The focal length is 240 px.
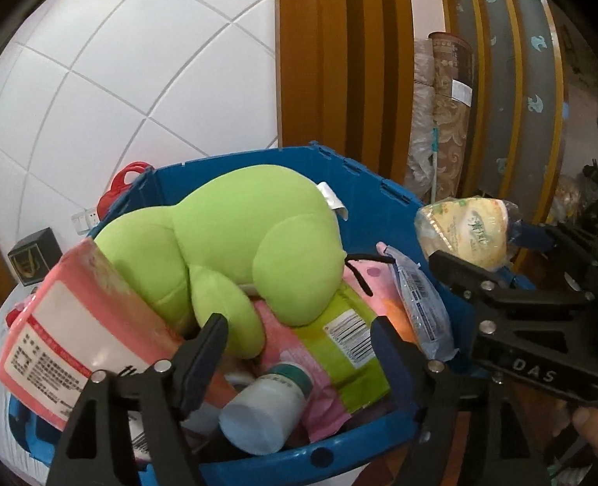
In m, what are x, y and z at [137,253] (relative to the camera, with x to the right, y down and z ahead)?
(-0.091, 0.005, 0.113)

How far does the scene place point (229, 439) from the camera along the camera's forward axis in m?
0.078

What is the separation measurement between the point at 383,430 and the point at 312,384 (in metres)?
0.059

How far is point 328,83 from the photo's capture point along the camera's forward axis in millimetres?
591

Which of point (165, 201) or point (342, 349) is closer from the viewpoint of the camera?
point (342, 349)

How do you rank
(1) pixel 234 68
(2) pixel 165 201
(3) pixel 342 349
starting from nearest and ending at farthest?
(3) pixel 342 349 → (2) pixel 165 201 → (1) pixel 234 68

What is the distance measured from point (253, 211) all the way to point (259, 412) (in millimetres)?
107

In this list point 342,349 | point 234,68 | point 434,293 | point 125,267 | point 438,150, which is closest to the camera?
point 125,267

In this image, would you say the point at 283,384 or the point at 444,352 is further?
the point at 444,352

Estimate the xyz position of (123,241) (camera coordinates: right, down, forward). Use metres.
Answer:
(-0.101, -0.002, 0.111)

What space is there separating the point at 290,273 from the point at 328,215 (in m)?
0.048

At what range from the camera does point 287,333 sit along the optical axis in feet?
0.514

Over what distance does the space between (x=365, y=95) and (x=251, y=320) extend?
76.1 centimetres

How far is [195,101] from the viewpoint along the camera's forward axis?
0.617m

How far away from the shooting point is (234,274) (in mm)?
142

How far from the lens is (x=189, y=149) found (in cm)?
69.1

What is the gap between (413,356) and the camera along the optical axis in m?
0.074

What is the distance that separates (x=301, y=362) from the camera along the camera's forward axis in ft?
0.452

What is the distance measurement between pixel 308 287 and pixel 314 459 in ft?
0.305

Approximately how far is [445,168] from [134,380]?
111.1 cm

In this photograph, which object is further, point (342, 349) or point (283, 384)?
point (342, 349)

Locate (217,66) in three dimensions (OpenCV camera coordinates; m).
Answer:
(-0.255, -0.565, 0.576)

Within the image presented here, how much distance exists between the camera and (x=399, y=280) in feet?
0.613
